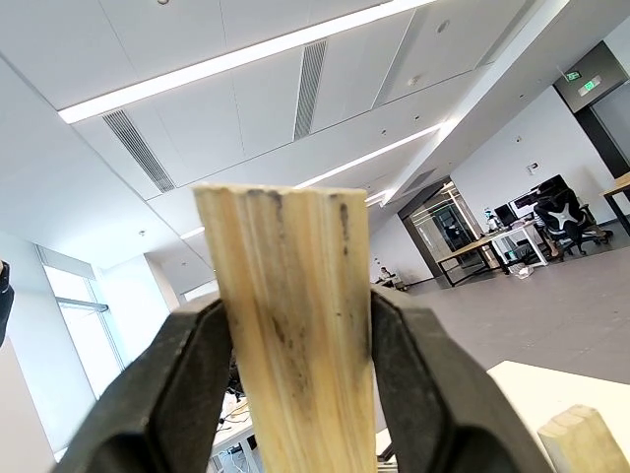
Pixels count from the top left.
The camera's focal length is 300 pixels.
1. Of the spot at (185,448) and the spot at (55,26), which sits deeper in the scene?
Farther: the spot at (55,26)
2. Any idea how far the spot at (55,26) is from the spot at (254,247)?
About 205.2 centimeters apart.
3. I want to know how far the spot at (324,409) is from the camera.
About 9.1 centimeters from the camera.
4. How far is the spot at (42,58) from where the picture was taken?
It's 144.8 centimeters away.
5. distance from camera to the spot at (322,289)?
Depth: 8.0 centimeters.
